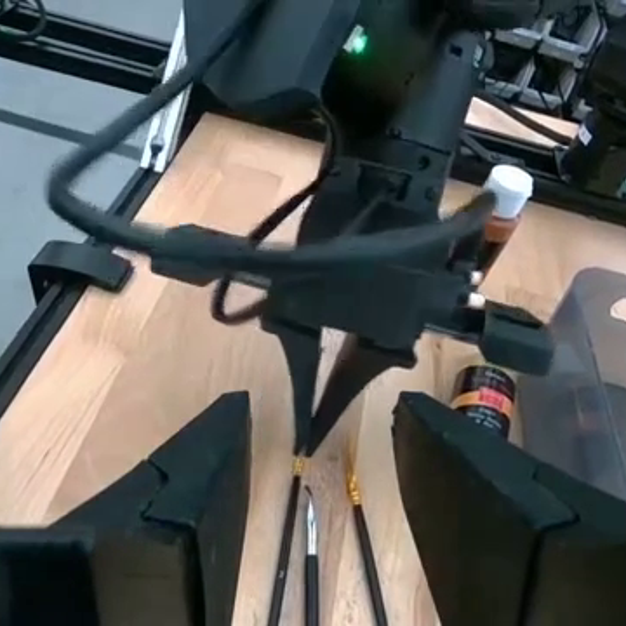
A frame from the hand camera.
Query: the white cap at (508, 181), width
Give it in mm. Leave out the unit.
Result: 27
